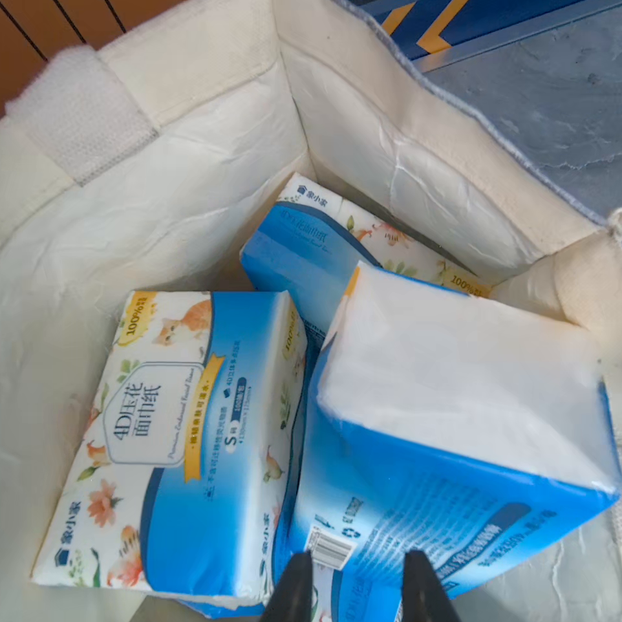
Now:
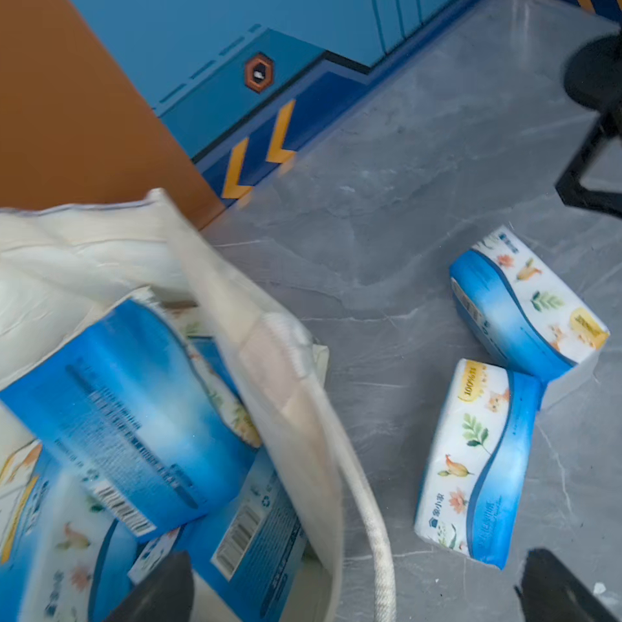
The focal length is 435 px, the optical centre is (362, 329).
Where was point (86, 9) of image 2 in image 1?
out of view
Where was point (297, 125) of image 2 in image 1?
[469, 13]
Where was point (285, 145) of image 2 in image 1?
[445, 32]
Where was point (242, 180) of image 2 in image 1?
hidden
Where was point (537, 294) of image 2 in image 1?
out of view
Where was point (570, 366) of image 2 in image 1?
out of view
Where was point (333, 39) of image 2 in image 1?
out of view
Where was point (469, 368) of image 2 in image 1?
out of view
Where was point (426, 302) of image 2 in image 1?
hidden
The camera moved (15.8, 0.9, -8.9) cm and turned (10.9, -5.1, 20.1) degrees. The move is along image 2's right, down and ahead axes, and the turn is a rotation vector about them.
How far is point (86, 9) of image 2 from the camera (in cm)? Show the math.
Match in image 1: out of view, so can't triangulate
Estimated depth ≈ 42.3 cm
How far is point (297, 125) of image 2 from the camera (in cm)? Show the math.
Match in image 1: (469, 13)
Lens distortion: small, but non-square pixels can throw off triangulation
Estimated depth ≈ 63.5 cm
